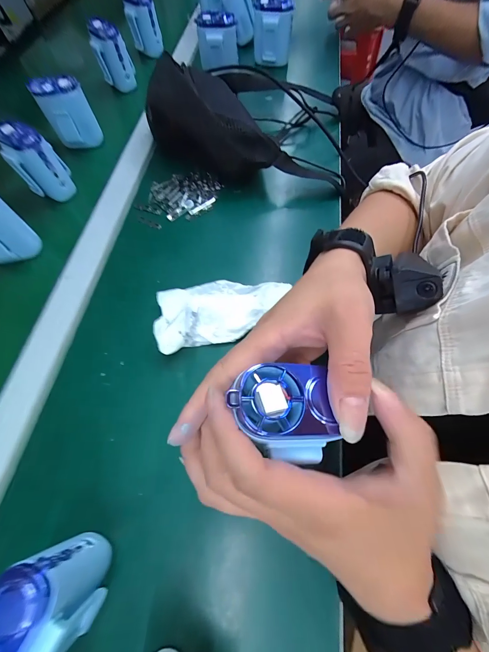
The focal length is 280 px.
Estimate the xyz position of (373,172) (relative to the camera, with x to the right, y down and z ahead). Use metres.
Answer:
(0.312, -0.371, 0.667)

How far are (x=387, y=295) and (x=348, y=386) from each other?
0.338 feet

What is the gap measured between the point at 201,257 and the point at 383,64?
70.4cm

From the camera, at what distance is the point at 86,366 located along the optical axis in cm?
34.2

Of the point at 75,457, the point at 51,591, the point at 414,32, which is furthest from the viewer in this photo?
the point at 414,32

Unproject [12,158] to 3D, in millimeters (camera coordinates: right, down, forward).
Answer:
(-292, -211, 347)

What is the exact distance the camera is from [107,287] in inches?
14.56

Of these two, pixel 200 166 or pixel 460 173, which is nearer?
pixel 460 173

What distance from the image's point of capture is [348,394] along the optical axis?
133 mm

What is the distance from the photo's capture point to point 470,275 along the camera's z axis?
0.176 metres

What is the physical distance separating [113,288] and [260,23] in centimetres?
53.1

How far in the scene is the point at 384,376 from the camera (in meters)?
0.202

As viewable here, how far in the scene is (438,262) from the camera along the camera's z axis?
0.211 metres

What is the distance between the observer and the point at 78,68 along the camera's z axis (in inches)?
30.49

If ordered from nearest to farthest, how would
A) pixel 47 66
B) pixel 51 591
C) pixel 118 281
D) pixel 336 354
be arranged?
pixel 336 354
pixel 51 591
pixel 118 281
pixel 47 66

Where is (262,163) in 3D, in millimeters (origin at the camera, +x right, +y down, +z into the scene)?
(24, -216, 365)

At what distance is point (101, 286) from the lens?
0.368m

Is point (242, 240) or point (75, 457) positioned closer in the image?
point (75, 457)

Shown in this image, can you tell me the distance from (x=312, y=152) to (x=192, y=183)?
201 mm

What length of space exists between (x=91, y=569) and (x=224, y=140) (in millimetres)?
438

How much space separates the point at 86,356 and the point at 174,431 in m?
0.256

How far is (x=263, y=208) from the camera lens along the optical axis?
0.398 m

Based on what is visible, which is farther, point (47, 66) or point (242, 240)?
point (47, 66)
